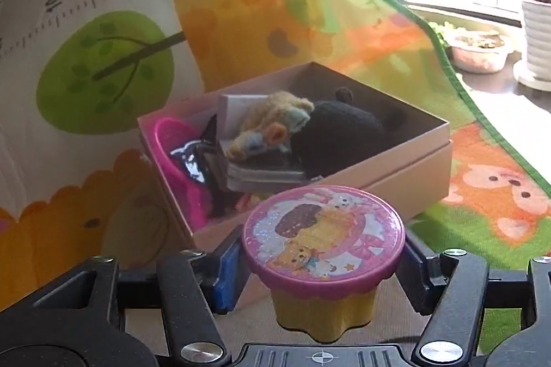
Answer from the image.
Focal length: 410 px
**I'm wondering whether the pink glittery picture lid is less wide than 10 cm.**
Yes.

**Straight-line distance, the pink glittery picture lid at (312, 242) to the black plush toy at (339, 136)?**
18.9 cm.

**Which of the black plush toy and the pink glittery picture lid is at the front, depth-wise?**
The pink glittery picture lid.

